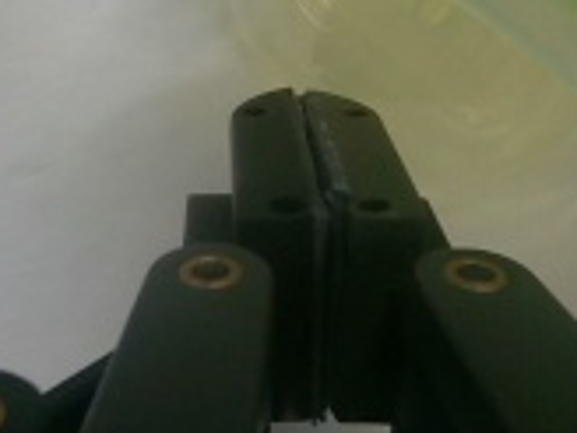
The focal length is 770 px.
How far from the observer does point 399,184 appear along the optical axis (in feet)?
0.285

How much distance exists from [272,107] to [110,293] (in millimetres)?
35

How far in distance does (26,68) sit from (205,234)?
43 millimetres

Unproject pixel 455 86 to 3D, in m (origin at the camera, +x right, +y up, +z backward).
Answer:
(0.025, 0.020, -0.115)

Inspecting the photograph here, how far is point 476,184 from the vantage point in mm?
111

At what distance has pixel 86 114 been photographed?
0.367ft

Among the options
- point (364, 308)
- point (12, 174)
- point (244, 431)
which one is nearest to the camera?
point (244, 431)

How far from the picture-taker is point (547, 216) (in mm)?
121

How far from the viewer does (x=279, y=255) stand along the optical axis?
8.3 centimetres

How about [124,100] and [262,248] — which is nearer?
[262,248]

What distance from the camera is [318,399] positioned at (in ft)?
0.285

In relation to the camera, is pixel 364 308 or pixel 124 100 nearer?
pixel 364 308

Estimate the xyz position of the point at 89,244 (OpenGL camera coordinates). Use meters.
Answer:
(-0.028, -0.004, -0.107)

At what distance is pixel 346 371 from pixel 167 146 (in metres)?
0.047

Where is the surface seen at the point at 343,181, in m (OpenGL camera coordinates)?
(0.006, 0.004, -0.088)

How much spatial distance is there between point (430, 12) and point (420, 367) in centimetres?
6.1

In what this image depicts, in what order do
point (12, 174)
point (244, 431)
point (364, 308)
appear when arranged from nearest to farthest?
point (244, 431)
point (364, 308)
point (12, 174)

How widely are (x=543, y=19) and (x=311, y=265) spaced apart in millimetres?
67

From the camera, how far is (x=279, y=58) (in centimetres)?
10.9

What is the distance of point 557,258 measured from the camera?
0.409 ft

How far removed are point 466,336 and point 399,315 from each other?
14 millimetres

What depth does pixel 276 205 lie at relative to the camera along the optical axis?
8.6 cm
